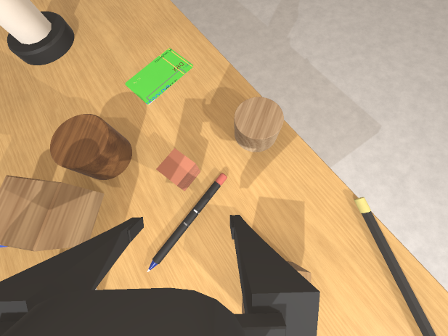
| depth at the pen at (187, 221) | 185 mm |
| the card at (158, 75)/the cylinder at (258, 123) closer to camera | the cylinder |
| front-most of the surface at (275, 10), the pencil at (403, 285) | the pencil at (403, 285) |
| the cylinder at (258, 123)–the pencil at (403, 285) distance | 192 mm |
